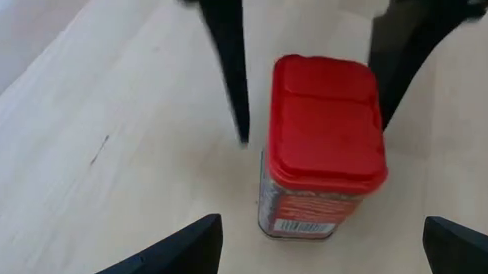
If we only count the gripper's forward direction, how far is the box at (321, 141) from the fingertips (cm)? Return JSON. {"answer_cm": 2.7}
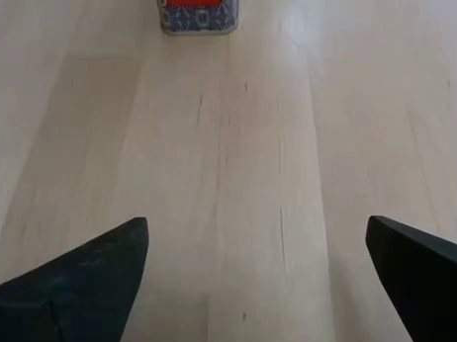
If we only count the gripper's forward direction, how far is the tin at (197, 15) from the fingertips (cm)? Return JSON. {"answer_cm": 11.1}
